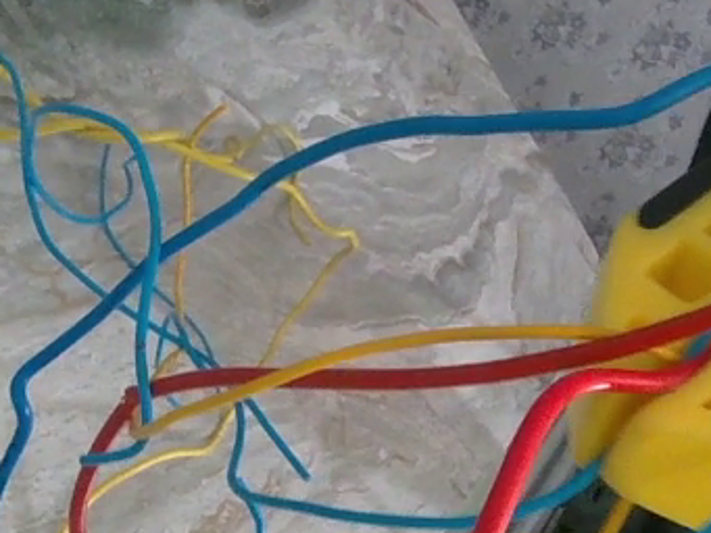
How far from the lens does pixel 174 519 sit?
32.3cm

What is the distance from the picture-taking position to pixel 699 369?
0.107m

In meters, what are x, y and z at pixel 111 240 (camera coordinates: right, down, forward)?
(-0.101, -0.011, 0.354)

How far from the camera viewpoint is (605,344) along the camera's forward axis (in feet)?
0.355

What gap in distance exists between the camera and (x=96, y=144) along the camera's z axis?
367 millimetres

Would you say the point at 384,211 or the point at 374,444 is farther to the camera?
the point at 384,211

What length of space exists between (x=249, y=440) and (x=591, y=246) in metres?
0.373

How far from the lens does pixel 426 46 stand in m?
0.580

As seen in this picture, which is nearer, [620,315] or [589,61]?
[620,315]

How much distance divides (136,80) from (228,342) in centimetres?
13.1

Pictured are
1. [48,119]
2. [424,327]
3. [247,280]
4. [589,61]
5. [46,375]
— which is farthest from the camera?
[589,61]

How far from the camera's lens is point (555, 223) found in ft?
2.015

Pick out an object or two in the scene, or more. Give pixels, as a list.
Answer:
- red cable [520, 461]

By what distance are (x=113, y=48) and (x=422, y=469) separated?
0.254 meters

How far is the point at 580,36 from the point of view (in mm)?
664

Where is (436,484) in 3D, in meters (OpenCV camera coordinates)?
(0.043, 0.115, 0.425)

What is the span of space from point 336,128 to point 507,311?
16.2 centimetres

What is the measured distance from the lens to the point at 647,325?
11.4 centimetres
